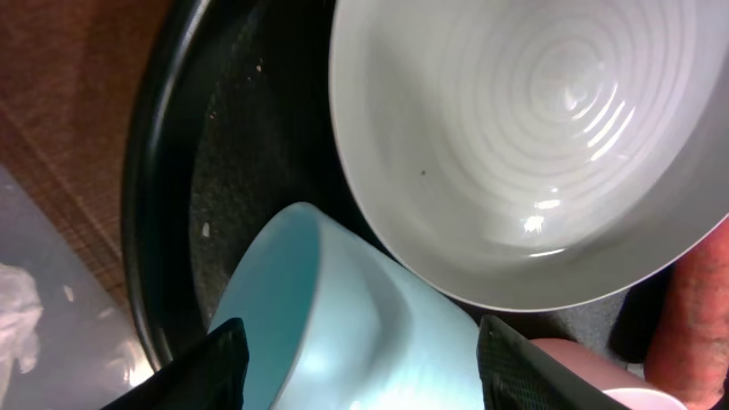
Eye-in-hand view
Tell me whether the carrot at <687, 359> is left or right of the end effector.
Right, that's it.
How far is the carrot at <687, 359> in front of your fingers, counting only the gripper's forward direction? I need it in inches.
Roughly 2.4 in.
